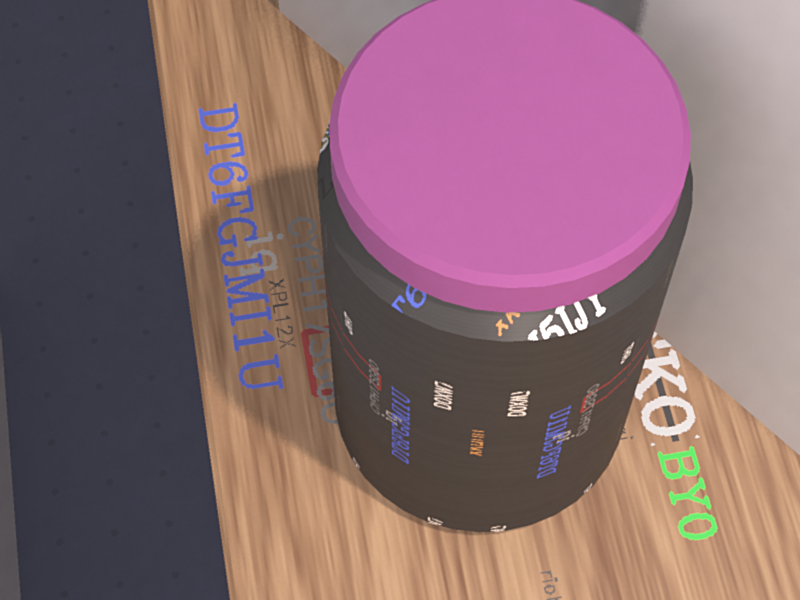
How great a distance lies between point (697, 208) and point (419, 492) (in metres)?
0.108

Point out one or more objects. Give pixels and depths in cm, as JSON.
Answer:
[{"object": "jar", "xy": [497, 251], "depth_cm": 33.4}]

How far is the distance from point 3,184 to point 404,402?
1043 millimetres

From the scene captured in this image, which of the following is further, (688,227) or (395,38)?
(688,227)

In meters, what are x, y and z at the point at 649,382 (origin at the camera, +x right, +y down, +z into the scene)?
(0.076, 0.025, 0.482)

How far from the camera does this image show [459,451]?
1.321 feet

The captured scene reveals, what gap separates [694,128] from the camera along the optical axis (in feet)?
1.316

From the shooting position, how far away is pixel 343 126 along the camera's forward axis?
0.349m

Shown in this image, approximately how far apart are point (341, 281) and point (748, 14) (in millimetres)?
110

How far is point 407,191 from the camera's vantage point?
0.341 metres

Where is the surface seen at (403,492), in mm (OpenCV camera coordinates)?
(1, 54, 443)

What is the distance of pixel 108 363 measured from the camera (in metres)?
1.286

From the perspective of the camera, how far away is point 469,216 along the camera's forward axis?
0.338 metres

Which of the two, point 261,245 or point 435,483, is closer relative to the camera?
point 435,483

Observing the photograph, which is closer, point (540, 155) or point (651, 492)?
point (540, 155)

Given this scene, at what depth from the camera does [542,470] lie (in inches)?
16.43

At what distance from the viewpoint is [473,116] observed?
0.350 m

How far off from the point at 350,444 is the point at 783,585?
0.130 meters
